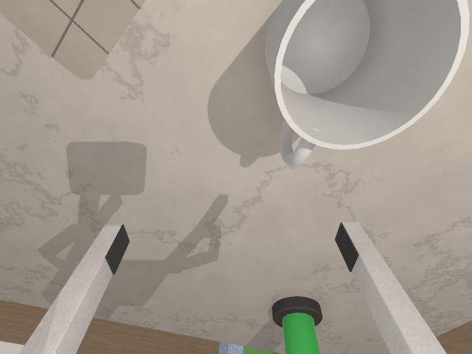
From the hand's current position, the mug near <360, 67> is to the right.
The left-right offset of pixel <191, 193> with respect to the end effector is 51 mm left.
Relative to the gripper, pixel <204, 56> is on the left.
Along the tool axis, the mug near <360, 67> sits beyond the tool tip by 132 mm.
